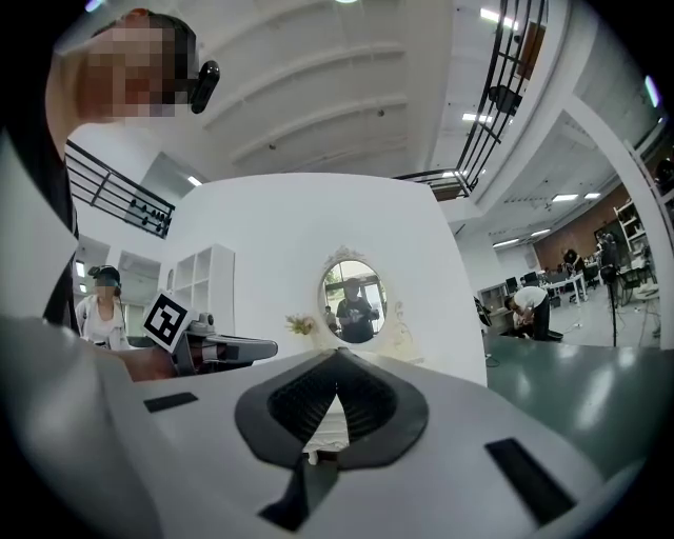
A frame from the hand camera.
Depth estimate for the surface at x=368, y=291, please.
1051 mm.

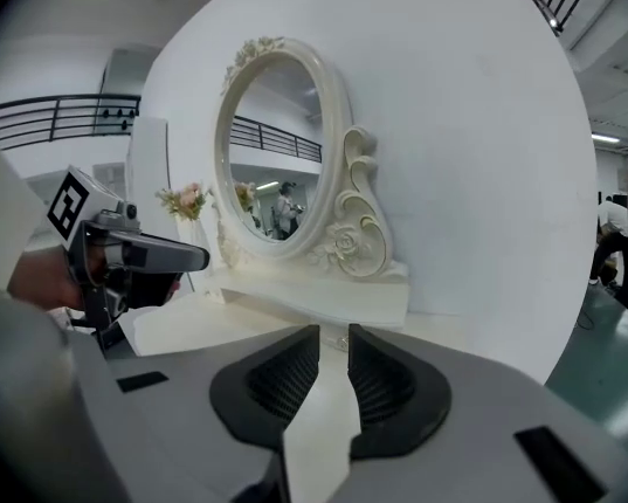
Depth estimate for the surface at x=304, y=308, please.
333 mm.

